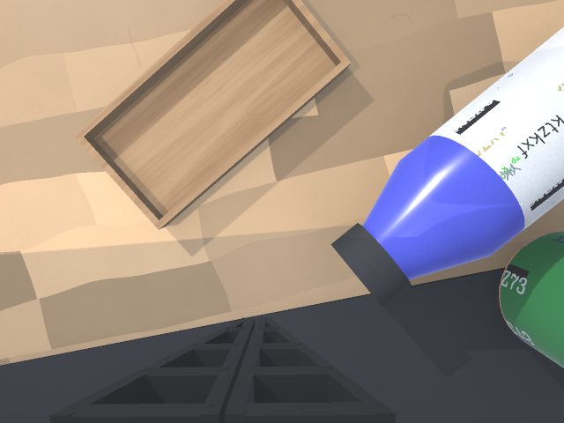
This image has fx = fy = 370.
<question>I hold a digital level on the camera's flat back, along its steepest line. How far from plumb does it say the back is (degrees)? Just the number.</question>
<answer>84</answer>
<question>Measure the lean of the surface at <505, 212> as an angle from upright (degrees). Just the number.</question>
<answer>74</answer>
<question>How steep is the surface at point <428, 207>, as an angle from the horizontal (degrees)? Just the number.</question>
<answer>34</answer>
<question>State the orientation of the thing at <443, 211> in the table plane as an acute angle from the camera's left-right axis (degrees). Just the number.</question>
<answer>39</answer>
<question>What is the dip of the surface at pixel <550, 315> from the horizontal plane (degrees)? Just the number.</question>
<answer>90</answer>
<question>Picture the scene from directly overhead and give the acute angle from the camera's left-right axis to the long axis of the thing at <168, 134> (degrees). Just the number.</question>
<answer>41</answer>
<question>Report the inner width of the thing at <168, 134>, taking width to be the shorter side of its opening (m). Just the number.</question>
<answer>0.044</answer>
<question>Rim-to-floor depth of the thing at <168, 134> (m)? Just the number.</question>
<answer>0.008</answer>
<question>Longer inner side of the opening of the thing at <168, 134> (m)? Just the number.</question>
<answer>0.096</answer>
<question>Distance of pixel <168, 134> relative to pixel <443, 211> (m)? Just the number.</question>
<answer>0.110</answer>
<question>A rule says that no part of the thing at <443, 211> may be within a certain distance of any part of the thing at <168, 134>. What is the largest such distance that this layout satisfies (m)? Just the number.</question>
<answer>0.041</answer>
